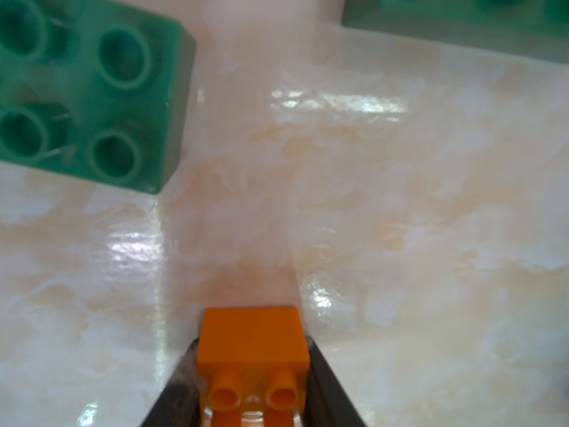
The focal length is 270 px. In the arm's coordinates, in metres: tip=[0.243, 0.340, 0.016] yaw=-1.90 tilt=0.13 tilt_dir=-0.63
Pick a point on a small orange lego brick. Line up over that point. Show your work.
Small orange lego brick: pixel (254, 334)
Going straight down, the gripper lands at: (249, 357)
Error right in the image ≈ 0.001 m
Error up in the image ≈ 0.016 m
Image right, in the arm's axes = (cos(yaw), sin(yaw)) = (cos(-1.90), sin(-1.90)) = (-0.323, -0.946)
Image up, in the arm's axes = (-sin(yaw), cos(yaw)) = (0.946, -0.323)
Move = error right · image right + error up · image up = 0.001 · (-0.323, -0.946) + 0.016 · (0.946, -0.323) = (0.015, -0.006) m
Goal = tip + move = (0.243, 0.340) + (0.015, -0.006) = (0.258, 0.334) m
Length of the move = √(0.015² + (-0.006)²) = 0.016 m
Already lined up (within 0.02 m)? 0.016 < 0.02, so yes
